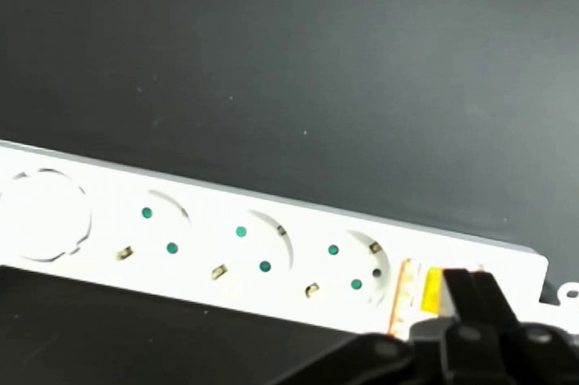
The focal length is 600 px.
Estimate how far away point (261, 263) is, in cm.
27.6
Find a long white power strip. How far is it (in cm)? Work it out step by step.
Pixel: (197, 242)
Edges: (169, 296), (192, 179)
Size in the image = √((192 − 169)² + (296 − 179)²) = 119 px
Actual size ≈ 5.5 cm
Distance = focal length × actual size ÷ size in the image = 600 × 5.5 ÷ 119 = 27.7 cm
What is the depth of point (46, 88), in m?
0.28
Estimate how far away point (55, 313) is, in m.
0.30
